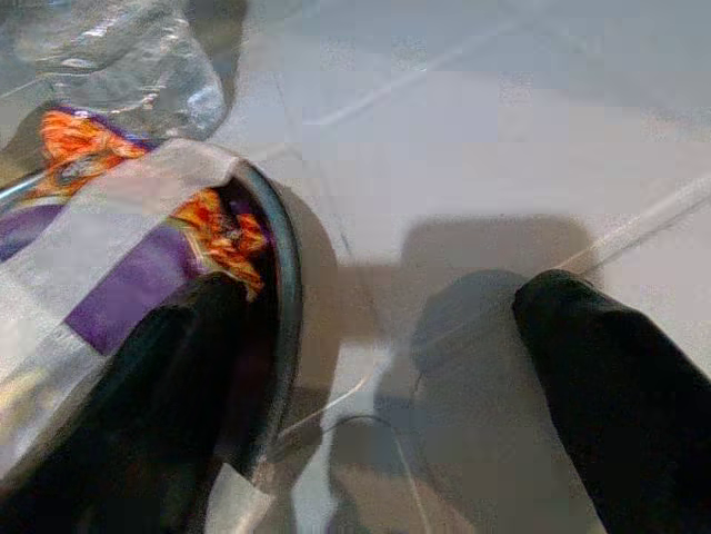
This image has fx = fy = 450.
What's the camera depth reading for the surface at (144, 273)?
113 mm
how far the surface at (144, 273) from the surface at (358, 433)
65 mm
Q: distance between the surface at (283, 120) and the surface at (454, 125)?
75 mm
The surface at (454, 125) or the surface at (446, 389), farther from camera?
the surface at (454, 125)
Can you tell me which is farther away, the surface at (283, 120) or the surface at (164, 413)?
the surface at (283, 120)
hey which is further back, the surface at (358, 433) or the surface at (599, 359)
the surface at (358, 433)
